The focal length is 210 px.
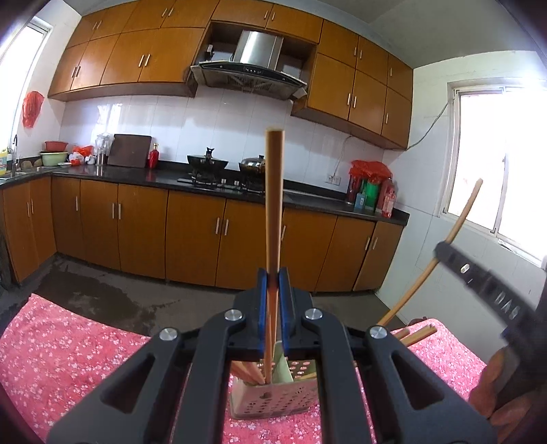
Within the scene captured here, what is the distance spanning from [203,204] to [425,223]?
1753 millimetres

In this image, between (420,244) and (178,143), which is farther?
(178,143)

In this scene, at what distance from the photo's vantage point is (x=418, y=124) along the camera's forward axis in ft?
4.990

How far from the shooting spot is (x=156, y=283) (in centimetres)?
138.6

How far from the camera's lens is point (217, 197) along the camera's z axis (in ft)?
4.241

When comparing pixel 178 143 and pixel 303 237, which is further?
pixel 178 143

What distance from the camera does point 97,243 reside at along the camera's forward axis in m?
1.184

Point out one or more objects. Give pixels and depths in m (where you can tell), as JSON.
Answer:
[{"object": "table stand brown kitchen cabinets", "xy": [144, 225], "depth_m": 1.236}, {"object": "wooden chopstick", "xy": [274, 205], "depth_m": 0.092}, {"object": "pale perforated utensil holder", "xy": [274, 398], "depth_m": 0.195}, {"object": "pink floral tablecloth", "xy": [68, 352]}, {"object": "bright window", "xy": [503, 164]}]

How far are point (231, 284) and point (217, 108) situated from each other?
1486 millimetres

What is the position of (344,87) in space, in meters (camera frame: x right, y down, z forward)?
(0.604, -1.133, 1.412)

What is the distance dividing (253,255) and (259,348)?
141.7 cm

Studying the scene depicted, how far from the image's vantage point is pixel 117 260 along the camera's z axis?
125.9 cm

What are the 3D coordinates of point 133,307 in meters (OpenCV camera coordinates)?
(-0.915, 0.557, 1.083)

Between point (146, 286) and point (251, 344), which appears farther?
point (146, 286)

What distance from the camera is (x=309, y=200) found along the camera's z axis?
1633mm

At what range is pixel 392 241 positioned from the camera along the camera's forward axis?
1.699 m

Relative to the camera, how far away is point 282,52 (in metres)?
1.519

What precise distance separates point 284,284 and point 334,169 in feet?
6.812
